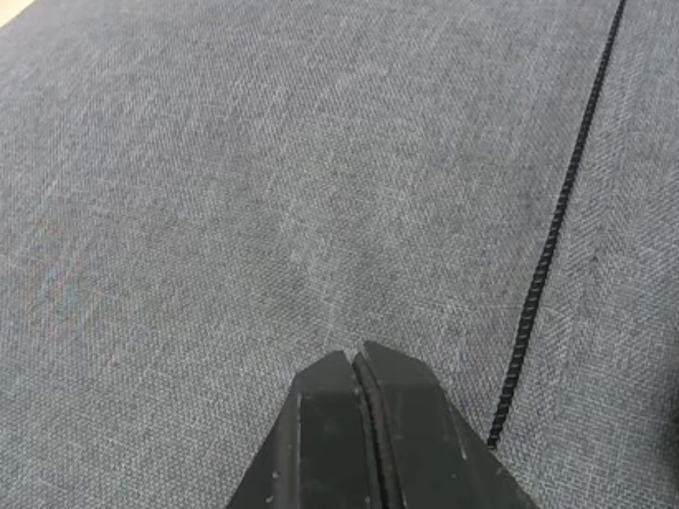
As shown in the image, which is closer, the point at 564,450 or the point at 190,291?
the point at 564,450

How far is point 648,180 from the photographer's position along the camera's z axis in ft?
0.343

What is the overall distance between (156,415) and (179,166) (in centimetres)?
5.2

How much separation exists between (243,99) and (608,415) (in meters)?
0.088

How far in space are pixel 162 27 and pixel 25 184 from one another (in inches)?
2.04

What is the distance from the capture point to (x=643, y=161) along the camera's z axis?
10.7 centimetres

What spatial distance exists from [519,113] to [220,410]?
0.072 meters

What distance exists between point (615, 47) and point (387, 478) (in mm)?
97

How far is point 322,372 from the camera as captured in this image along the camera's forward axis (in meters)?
0.079

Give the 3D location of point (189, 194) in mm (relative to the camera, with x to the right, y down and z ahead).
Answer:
(-28, -11, 120)

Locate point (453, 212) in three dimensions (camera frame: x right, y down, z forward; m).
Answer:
(0.018, -0.007, 0.108)

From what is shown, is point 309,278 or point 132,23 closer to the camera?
point 309,278

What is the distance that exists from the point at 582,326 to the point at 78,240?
0.088m

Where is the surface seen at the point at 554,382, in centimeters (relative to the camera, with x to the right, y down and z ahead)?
(2.8, 1.7, 8.7)

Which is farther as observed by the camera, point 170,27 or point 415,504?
point 170,27

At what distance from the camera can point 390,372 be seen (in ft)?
0.251

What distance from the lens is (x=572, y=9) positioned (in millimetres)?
133

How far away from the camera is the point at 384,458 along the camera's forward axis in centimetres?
6.5

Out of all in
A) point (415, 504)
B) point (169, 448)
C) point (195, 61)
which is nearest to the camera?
point (415, 504)

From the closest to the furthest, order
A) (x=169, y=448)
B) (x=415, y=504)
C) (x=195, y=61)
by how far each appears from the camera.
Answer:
(x=415, y=504), (x=169, y=448), (x=195, y=61)

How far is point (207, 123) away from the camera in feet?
0.426

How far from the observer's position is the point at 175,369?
10.0 cm

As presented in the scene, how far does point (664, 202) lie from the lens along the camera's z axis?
10.2 centimetres
